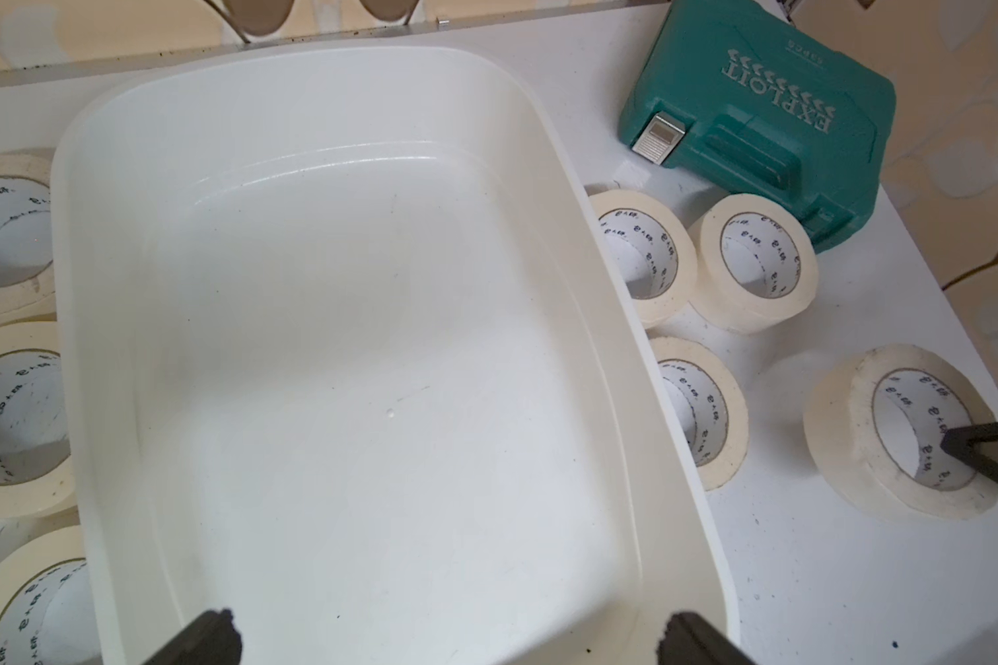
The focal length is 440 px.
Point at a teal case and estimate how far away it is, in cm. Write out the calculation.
Location: (781, 109)
Opposite edges: (652, 51), (878, 176)
Apparent span = √((878 − 652)² + (176 − 51)²) = 258 px
True span ≈ 23.5 cm
Depth = focal length × true span ÷ apparent span = 440 × 23.5 ÷ 258 = 40.1 cm
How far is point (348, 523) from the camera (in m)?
0.317
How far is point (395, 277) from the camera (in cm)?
36.8
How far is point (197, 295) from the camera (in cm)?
34.0
